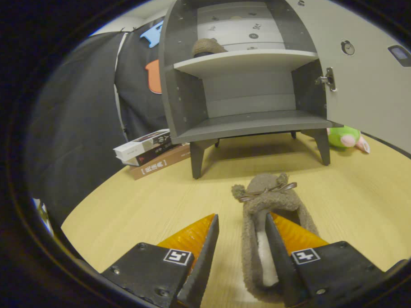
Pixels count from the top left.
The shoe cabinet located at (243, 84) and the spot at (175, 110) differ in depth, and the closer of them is the spot at (175, 110).
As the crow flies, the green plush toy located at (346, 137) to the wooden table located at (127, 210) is fifty-six centimetres.
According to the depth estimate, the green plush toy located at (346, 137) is twenty-four centimetres from the camera.
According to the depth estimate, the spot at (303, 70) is twenty-seven centimetres from the camera.
